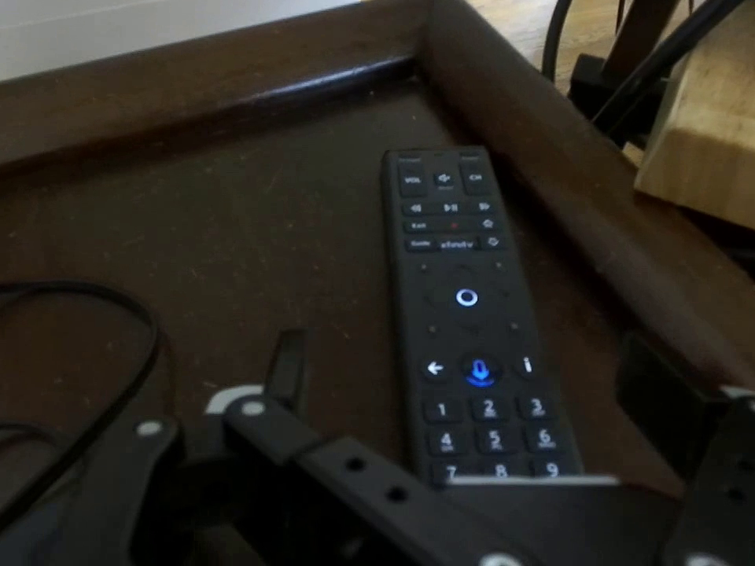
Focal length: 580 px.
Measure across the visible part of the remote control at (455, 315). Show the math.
Real size: about 4.3 cm
Edges: (397, 323), (531, 306)
Apparent size = sqrt((531 - 397)^2 + (323 - 306)^2) = 135 px
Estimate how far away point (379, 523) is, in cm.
7.8
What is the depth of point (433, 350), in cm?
17.9
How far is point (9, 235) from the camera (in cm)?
23.5
